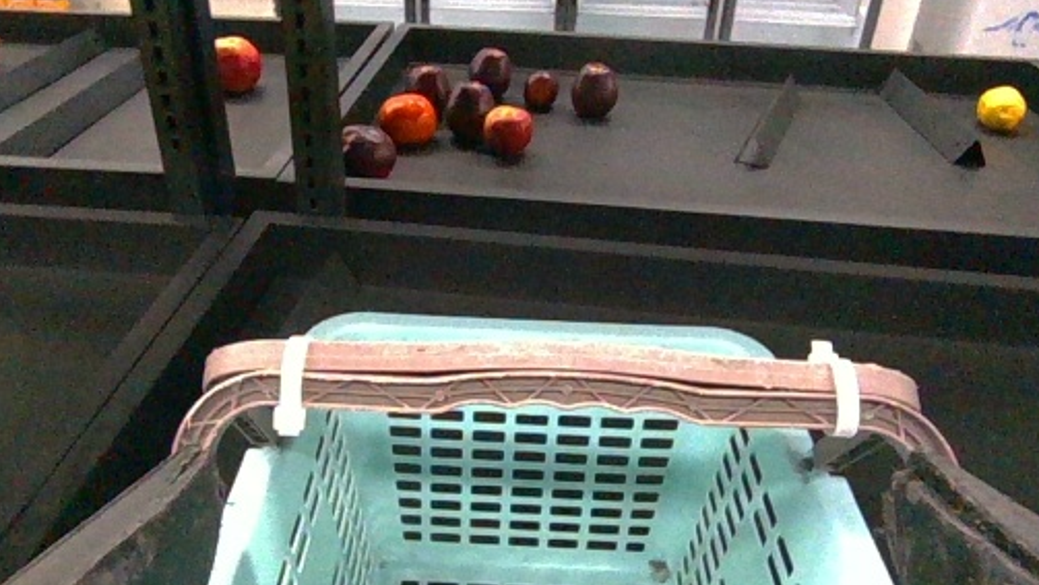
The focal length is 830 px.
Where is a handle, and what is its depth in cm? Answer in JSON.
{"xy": [558, 377], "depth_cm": 29.2}
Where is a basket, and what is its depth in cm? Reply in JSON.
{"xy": [436, 352], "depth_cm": 29.9}
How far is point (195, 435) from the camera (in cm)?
30.4
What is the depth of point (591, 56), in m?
1.635
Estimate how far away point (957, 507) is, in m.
0.087
